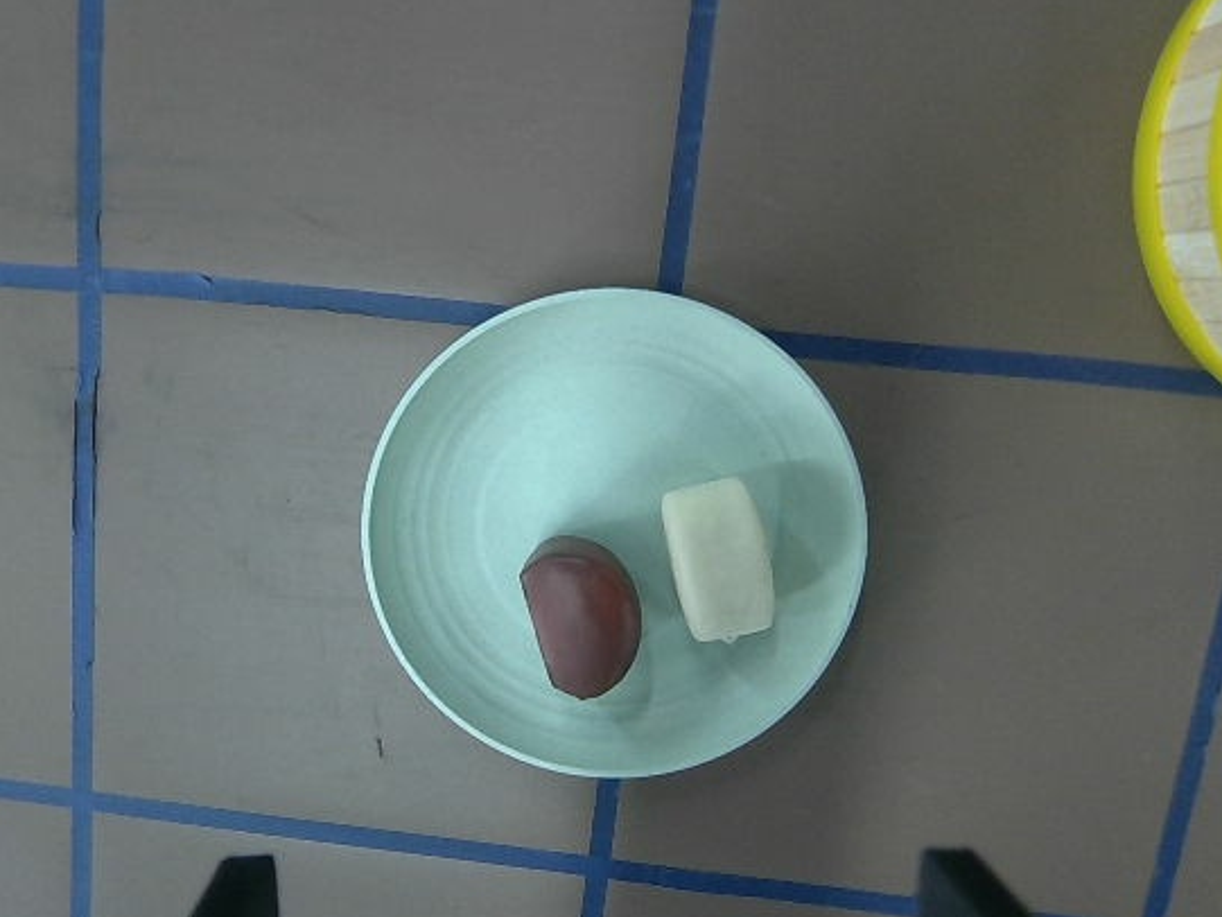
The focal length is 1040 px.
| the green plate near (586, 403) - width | 7.9in |
